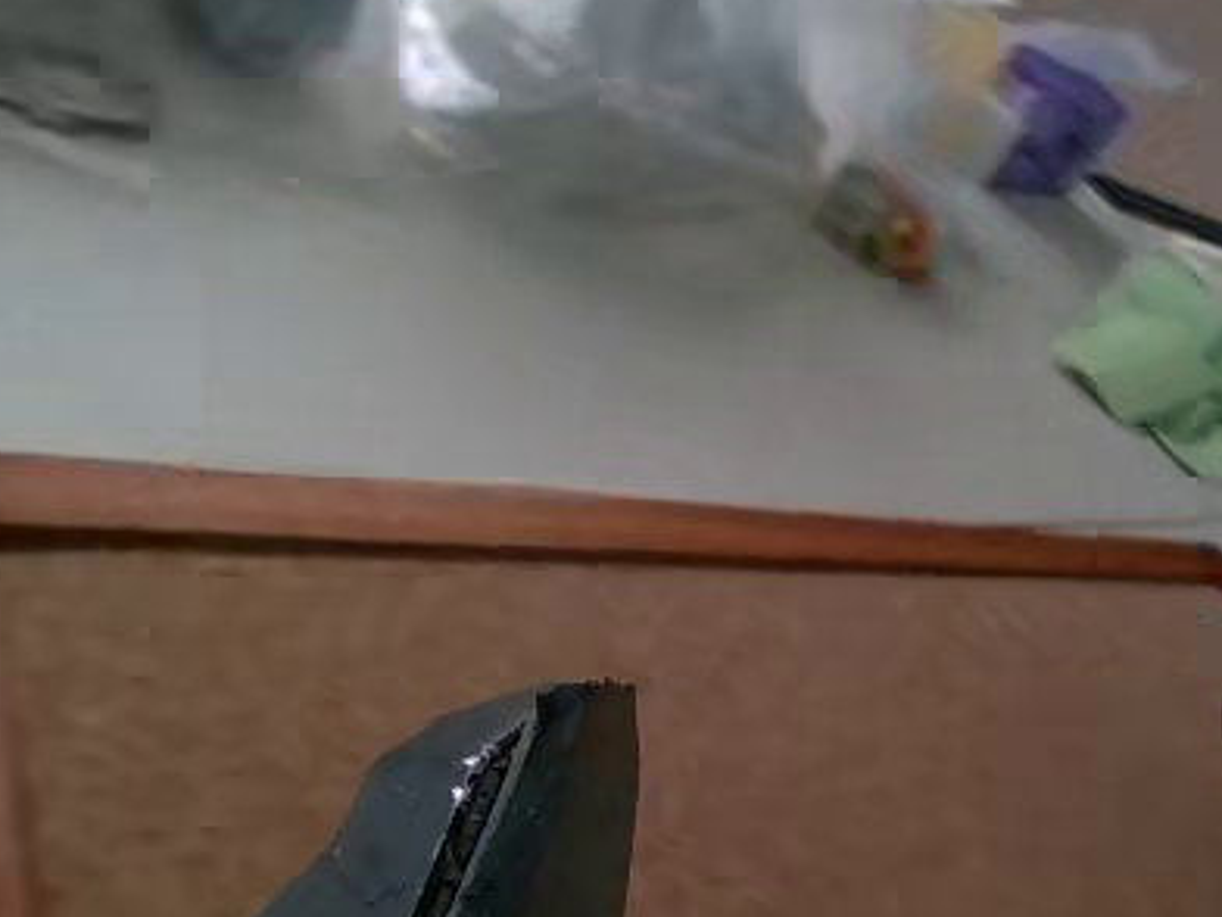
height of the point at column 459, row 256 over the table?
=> 0.000 m
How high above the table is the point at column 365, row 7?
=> 0.041 m
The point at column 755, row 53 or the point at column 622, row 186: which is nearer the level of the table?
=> the point at column 622, row 186
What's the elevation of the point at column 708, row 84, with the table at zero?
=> 0.063 m
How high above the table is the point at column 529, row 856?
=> 0.111 m
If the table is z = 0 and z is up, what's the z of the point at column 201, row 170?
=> 0.000 m
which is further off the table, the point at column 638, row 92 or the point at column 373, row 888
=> the point at column 373, row 888
